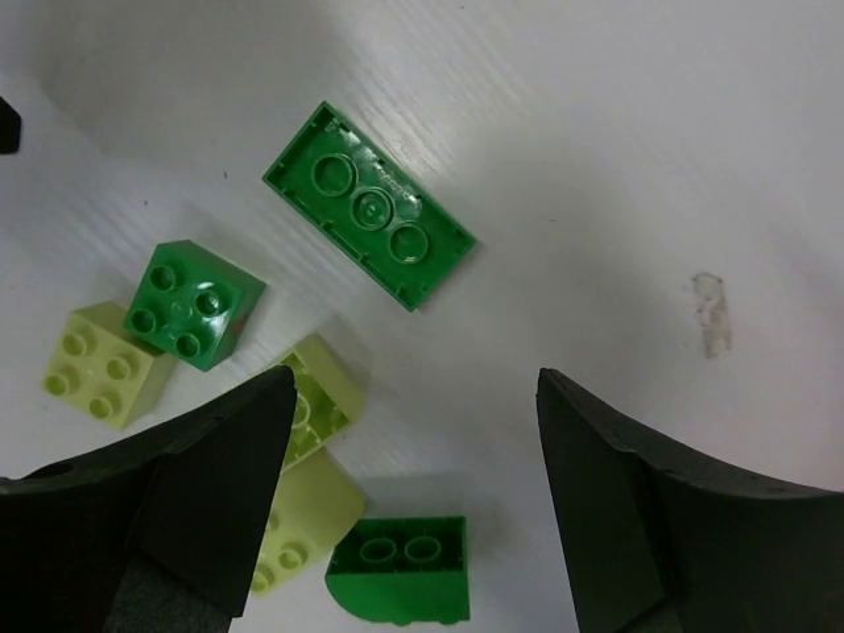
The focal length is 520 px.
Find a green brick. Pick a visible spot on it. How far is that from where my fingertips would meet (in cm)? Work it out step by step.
Where the fingertips would meet: pixel (413, 379), depth ≈ 14.9 cm
Green brick: pixel (332, 172), depth ≈ 16.3 cm
Ahead = object depth − fingertip depth = 16.3 − 14.9 = 1.4 cm
Right of the fingertips ≈ -2.6 cm
Down from the fingertips ≈ -6.4 cm
Straight-line distance = √(ahead² + right² + down²) = √(1.4² + (-2.6)² + (-6.4)²) = 7.0 cm
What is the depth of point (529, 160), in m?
0.168
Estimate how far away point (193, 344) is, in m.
0.168
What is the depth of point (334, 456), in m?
0.194
